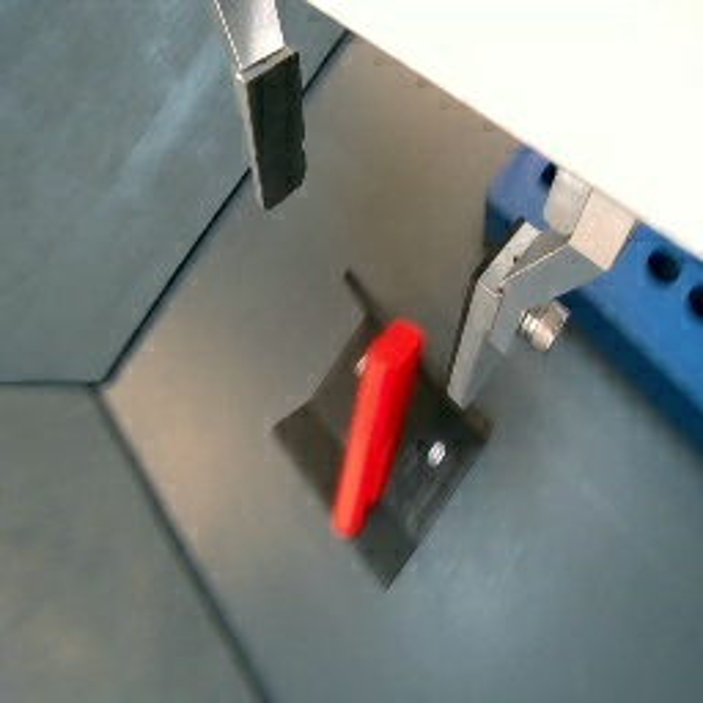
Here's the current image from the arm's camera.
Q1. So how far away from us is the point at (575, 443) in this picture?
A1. 11.8 in.

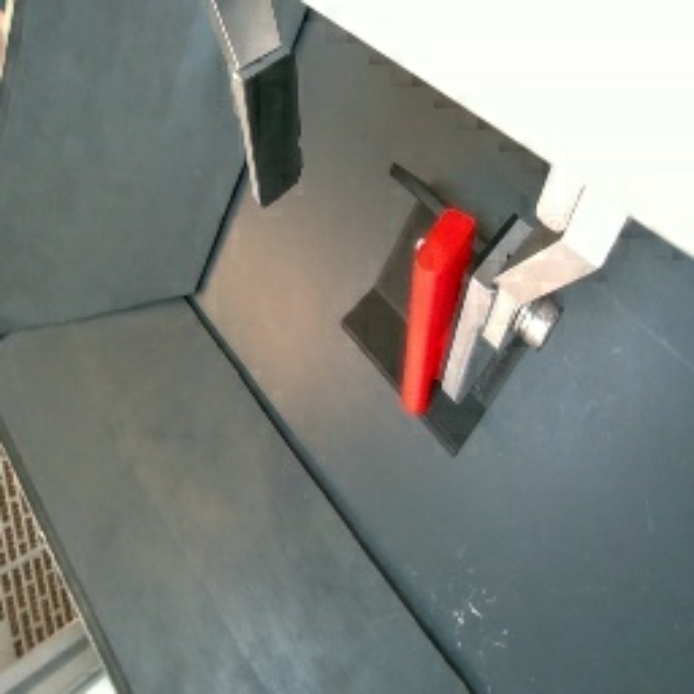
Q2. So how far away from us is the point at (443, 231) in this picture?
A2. 10.0 in.

